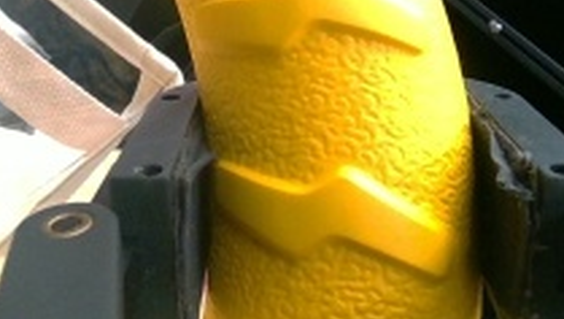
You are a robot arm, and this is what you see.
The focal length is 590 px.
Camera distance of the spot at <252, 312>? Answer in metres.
It's roughly 0.084 m from the lens.

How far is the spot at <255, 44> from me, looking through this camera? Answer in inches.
Roughly 3.4 in.

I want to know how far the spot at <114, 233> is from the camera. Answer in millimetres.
The camera is 72 mm from the spot at <114, 233>.

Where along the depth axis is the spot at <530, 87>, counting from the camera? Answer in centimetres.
I'd say 106.0 cm.

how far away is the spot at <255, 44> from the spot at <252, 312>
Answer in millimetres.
About 38 mm apart.

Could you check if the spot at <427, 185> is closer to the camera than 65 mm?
no

